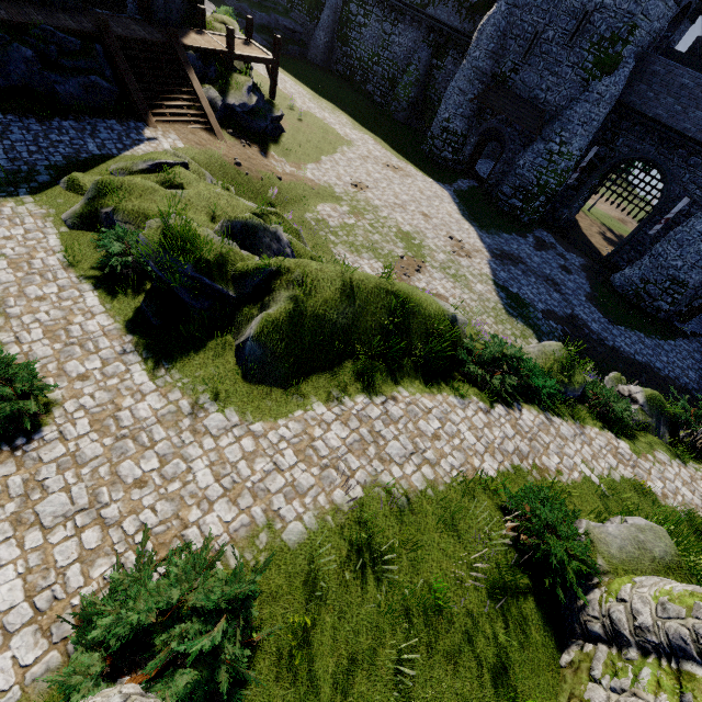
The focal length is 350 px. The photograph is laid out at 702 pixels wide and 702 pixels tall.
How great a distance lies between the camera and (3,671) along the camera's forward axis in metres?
4.36

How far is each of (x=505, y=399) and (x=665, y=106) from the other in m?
26.0

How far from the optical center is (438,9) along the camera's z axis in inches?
1162

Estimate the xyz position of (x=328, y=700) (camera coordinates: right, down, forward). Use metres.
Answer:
(-0.32, 5.00, 5.02)

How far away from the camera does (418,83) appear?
3284 centimetres

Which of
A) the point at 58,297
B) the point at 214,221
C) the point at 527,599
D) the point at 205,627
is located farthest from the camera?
the point at 214,221

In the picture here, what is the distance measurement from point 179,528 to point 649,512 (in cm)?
1210

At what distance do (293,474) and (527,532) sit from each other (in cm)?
485

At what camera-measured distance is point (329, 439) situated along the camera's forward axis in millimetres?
7660

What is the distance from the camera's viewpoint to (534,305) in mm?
19484

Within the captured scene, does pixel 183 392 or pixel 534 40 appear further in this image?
pixel 534 40

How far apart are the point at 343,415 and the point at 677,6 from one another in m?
32.0

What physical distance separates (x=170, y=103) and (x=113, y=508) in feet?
60.3

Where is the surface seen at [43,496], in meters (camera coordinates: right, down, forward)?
(-5.02, 2.37, 5.72)

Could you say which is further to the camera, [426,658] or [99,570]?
[426,658]

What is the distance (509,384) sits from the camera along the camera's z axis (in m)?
10.5

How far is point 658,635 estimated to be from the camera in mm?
5504

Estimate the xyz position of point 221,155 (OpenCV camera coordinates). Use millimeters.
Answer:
(-5937, -8942, 16031)

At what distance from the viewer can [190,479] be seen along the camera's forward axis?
6.45 m

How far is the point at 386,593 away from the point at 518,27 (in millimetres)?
33853

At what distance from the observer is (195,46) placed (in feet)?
58.7

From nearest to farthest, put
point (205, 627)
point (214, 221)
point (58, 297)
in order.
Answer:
point (205, 627) → point (58, 297) → point (214, 221)

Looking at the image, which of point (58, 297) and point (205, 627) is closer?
point (205, 627)
